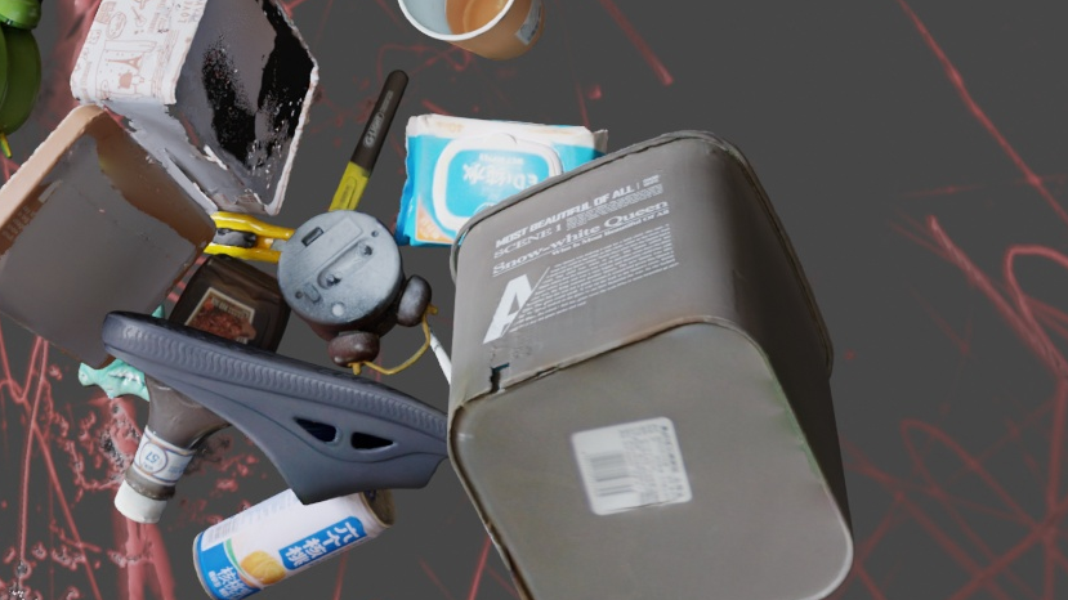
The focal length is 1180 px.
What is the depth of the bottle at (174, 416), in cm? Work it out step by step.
Edge pixels: (276, 280), (114, 503)
Actual span across the view: about 19.7 cm
Span in pixels = sqrt((276 - 114)^2 + (503 - 280)^2) = 276 px
Depth = focal length * actual span / span in pixels = 1180 * 19.7 / 276 = 84.2 cm
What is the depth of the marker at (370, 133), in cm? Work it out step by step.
Edge pixels: (402, 70), (342, 210)
Actual span across the view: about 10.8 cm
Span in pixels = sqrt((402 - 342)^2 + (210 - 70)^2) = 152 px
Depth = focal length * actual span / span in pixels = 1180 * 10.8 / 152 = 83.8 cm
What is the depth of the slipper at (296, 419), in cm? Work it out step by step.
Edge pixels: (106, 347), (445, 446)
Actual span across the view: about 22.5 cm
Span in pixels = sqrt((445 - 106)^2 + (446 - 347)^2) = 353 px
Depth = focal length * actual span / span in pixels = 1180 * 22.5 / 353 = 75.2 cm
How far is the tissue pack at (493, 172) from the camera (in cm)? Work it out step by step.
Edge pixels: (404, 137), (605, 153)
Actual span across the view: about 13.2 cm
Span in pixels = sqrt((605 - 404)^2 + (153 - 137)^2) = 202 px
Depth = focal length * actual span / span in pixels = 1180 * 13.2 / 202 = 77.1 cm
